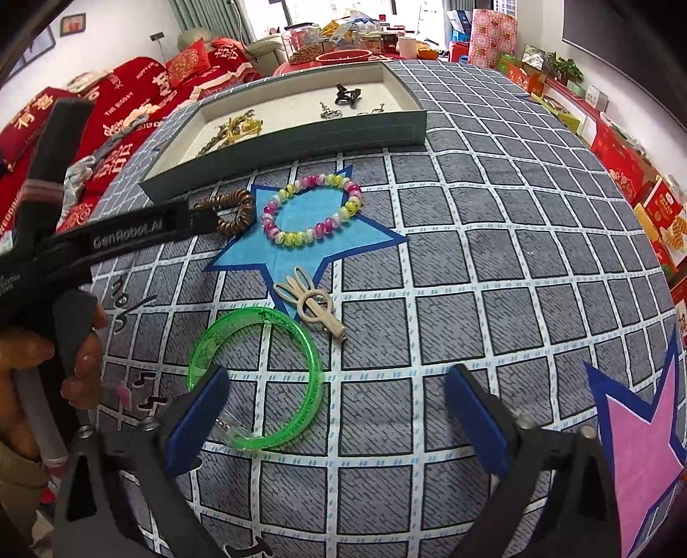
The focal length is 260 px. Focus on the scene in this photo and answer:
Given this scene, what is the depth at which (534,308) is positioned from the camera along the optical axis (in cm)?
12.0

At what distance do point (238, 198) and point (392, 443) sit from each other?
187 mm

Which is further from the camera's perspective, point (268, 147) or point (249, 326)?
point (268, 147)

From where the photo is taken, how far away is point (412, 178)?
17.7 cm

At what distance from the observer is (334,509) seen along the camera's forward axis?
9.3 cm

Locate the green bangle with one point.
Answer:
(258, 378)

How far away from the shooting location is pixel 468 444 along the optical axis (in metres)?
0.097

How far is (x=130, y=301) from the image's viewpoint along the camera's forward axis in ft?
0.567

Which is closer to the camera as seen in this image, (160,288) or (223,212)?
(160,288)

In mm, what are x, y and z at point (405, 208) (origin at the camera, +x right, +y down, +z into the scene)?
(46, -57, 167)

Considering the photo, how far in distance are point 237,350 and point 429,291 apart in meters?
0.111

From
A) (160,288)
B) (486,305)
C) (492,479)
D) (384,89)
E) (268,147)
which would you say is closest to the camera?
(492,479)

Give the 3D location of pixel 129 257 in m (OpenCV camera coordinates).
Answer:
(-0.205, -0.036, 0.201)

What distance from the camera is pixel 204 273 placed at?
16.9 cm

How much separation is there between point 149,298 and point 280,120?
23.7 cm

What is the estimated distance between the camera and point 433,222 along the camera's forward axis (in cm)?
15.7

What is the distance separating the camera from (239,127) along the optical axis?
261mm

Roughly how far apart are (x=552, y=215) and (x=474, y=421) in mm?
170
